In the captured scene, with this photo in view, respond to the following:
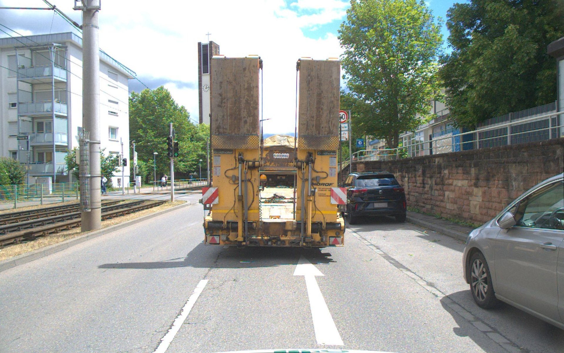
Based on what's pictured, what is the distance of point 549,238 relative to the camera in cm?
430

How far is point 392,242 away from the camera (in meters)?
10.7

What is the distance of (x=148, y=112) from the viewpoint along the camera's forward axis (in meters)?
63.9

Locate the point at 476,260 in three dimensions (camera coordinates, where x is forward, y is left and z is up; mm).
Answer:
(5825, -2332, -1016)

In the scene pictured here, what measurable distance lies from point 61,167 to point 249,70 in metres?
40.2

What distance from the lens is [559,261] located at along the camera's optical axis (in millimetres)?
4068

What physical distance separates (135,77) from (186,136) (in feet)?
44.0

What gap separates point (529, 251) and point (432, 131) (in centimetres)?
3178

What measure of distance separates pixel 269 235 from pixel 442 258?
3.19m

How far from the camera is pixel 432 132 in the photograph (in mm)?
34864

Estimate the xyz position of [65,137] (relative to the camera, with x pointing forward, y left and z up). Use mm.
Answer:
(44066, 20506, 3224)

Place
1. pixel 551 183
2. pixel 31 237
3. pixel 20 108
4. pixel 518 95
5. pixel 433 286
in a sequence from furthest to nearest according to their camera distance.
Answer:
pixel 20 108 → pixel 518 95 → pixel 31 237 → pixel 433 286 → pixel 551 183

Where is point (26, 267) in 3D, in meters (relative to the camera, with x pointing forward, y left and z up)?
(7.79, 4.27, -1.47)

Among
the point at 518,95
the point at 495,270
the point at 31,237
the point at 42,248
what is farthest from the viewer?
the point at 518,95

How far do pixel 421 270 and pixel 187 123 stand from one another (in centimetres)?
6122

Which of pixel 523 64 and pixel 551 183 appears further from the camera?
pixel 523 64

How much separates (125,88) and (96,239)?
46412 millimetres

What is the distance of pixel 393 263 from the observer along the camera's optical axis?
27.3 ft

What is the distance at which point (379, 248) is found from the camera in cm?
1006

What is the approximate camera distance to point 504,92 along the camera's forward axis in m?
17.1

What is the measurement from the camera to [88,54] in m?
12.8

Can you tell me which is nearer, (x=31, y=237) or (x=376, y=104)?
(x=31, y=237)

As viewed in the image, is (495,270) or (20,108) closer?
(495,270)
